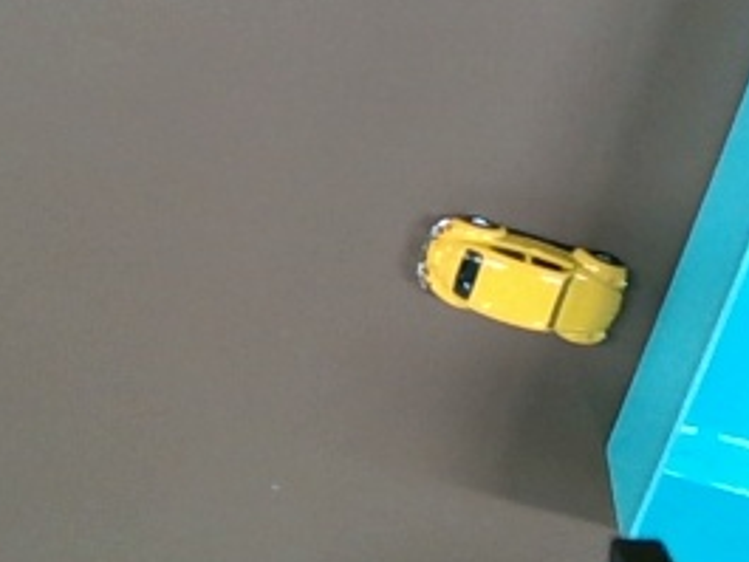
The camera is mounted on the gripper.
The yellow beetle car at (524, 286) is approximately 5 cm in width.
Measured end to end, the yellow beetle car at (524, 286) is approximately 11 cm.
The z-distance from the camera to the yellow beetle car at (524, 286) is 55 cm.
